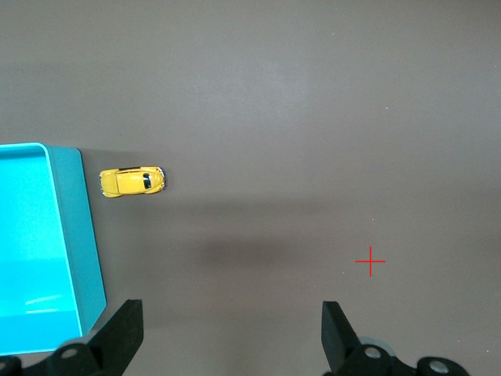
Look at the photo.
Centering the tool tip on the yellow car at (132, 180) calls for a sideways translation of 19 cm left.
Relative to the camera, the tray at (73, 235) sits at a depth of 46 cm.
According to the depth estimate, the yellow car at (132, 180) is 50 cm from the camera.
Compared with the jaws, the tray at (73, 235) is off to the left.
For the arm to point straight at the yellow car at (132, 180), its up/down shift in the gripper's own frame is 5 cm up.
